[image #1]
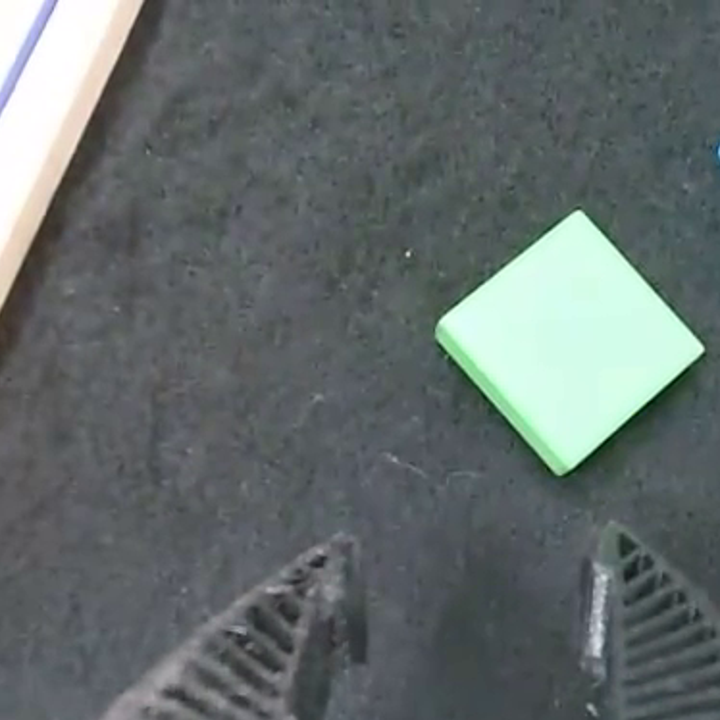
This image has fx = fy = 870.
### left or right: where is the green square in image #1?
Right

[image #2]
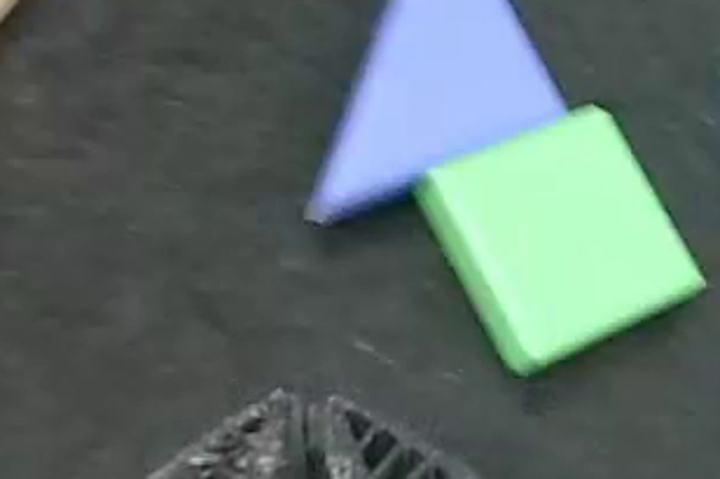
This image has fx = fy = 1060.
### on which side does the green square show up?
Right

